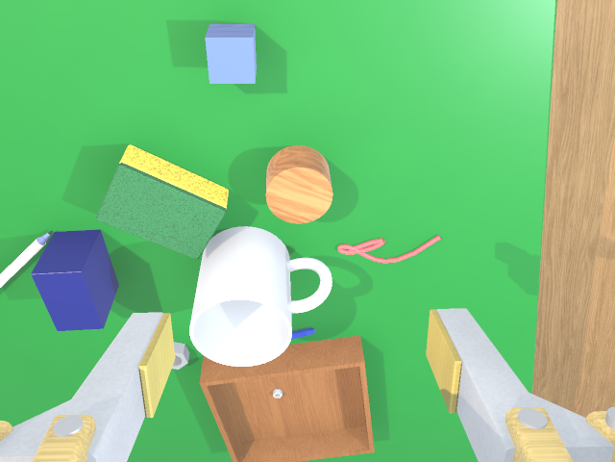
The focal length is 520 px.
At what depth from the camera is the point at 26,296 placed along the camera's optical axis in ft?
1.600

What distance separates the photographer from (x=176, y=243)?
16.33 inches

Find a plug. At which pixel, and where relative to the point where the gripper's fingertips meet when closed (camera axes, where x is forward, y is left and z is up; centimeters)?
(303, 333), offset (39.8, 0.3, -7.8)

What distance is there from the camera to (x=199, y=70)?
0.368 metres

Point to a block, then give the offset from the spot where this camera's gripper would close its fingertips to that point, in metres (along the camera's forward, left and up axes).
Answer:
(76,280), offset (0.278, 0.179, -0.013)

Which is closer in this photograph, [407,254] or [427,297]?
[407,254]

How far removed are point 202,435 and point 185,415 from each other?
4.5 cm

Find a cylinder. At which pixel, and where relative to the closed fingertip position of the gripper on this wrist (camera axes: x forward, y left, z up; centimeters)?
(298, 185), offset (26.0, 0.5, 6.0)

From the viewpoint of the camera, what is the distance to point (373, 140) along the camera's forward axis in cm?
40.7

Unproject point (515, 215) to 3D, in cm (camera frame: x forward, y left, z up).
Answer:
(45.8, -18.3, 1.4)

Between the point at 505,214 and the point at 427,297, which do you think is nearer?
the point at 505,214

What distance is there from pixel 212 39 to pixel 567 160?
1.042 metres

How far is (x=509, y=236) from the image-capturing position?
472 millimetres

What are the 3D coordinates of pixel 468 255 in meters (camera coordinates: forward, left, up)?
(0.483, -0.150, -0.023)

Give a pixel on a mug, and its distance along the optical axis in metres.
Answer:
[253, 278], 0.399 metres

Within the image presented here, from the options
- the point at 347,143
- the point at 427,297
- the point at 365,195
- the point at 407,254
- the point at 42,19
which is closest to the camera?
the point at 42,19

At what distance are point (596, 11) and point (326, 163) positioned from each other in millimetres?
835

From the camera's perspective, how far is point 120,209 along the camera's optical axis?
393mm

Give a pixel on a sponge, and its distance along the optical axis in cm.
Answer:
(163, 203), 39.2 cm

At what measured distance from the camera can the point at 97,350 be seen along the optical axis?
53.7 centimetres

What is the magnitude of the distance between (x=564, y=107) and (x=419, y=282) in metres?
0.775

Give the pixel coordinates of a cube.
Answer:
(231, 53)

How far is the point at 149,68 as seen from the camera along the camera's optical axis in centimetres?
36.5
